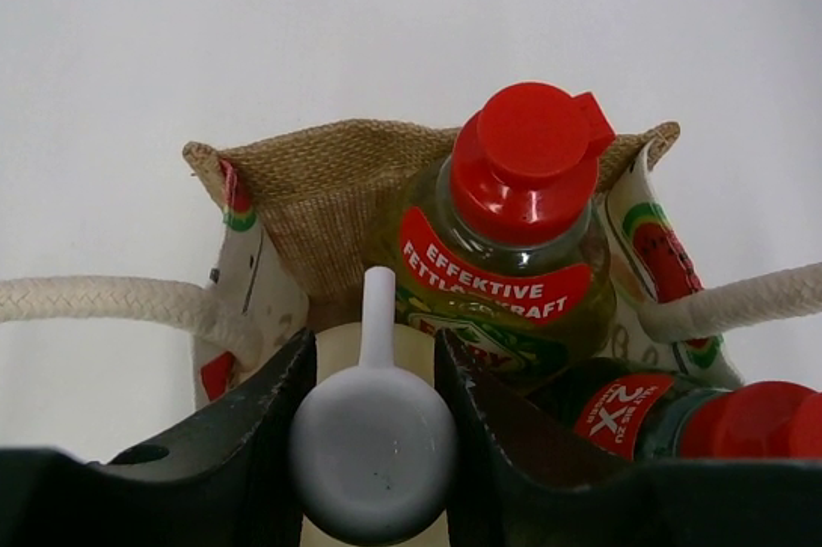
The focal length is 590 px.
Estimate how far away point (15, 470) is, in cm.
3.4
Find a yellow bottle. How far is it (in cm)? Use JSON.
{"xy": [492, 243], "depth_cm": 12.6}
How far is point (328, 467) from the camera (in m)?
0.096
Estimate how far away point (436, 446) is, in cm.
9.7
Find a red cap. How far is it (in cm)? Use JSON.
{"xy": [530, 149], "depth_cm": 10.7}
